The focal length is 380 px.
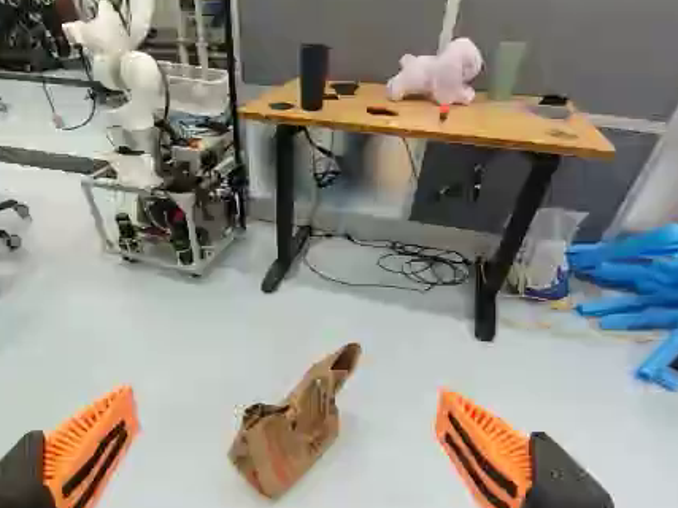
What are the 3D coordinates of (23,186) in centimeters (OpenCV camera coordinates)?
(-206.5, -45.8, 232.6)

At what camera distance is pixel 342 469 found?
96.0 centimetres

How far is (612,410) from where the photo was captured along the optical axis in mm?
1209

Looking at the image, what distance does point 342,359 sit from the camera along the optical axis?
93.7 centimetres

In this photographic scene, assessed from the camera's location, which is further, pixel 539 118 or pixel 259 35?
pixel 259 35

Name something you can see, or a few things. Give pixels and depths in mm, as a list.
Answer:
- black cup (313,76): 1170 mm
- crumpled brown paper bag (294,434): 827 mm
- wooden-topped table (399,115): 1272 mm
- pink plush toy (437,73): 1372 mm

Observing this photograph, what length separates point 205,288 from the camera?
157.0 cm

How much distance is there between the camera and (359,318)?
4.879 ft

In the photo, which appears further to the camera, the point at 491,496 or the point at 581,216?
the point at 581,216

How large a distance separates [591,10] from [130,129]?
1525mm

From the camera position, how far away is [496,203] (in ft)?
5.867

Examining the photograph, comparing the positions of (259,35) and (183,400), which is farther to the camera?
(259,35)

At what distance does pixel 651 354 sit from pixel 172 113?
190.5 centimetres

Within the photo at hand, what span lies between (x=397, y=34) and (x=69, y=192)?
2069 millimetres

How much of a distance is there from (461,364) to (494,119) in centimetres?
77.3

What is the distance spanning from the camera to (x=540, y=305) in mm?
1623

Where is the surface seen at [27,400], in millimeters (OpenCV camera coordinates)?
(-992, 459, 1028)

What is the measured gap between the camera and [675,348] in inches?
52.37
